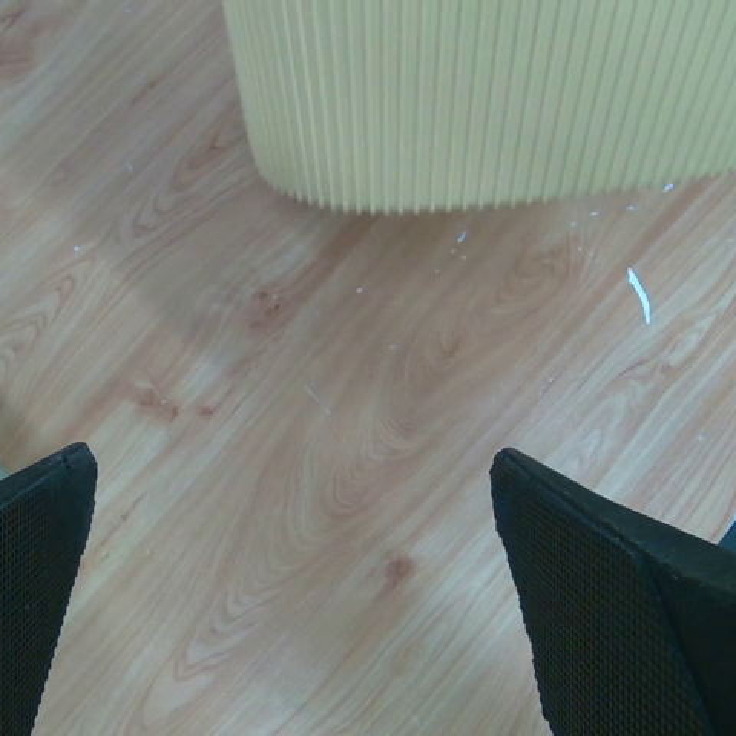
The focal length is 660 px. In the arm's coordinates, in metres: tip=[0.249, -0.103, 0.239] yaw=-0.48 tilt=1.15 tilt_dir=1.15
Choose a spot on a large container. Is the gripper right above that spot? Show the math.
Large container: at (442, 103)
Spot straight below the gripper: (347, 519)
Gap right in the picture ≈ 0.039 m
Gap up in the picture ≈ 0.105 m
Picture right, in the arm's axes = (cos(yaw), sin(yaw)) = (cos(-0.48), sin(-0.48)) = (0.887, -0.462)
Picture up, in the arm's axes = (-sin(yaw), cos(yaw)) = (0.462, 0.887)
Move = gap right · picture right + gap up · picture up = 0.039 · (0.887, -0.462) + 0.105 · (0.462, 0.887) = (0.083, 0.075) m
Target = tip + move = (0.249, -0.103) + (0.083, 0.075) = (0.332, -0.028) m
Distance to move = √(0.083² + 0.075²) = 0.112 m
Lined up (within 0.02 m)? 0.112 ≥ 0.02, so no
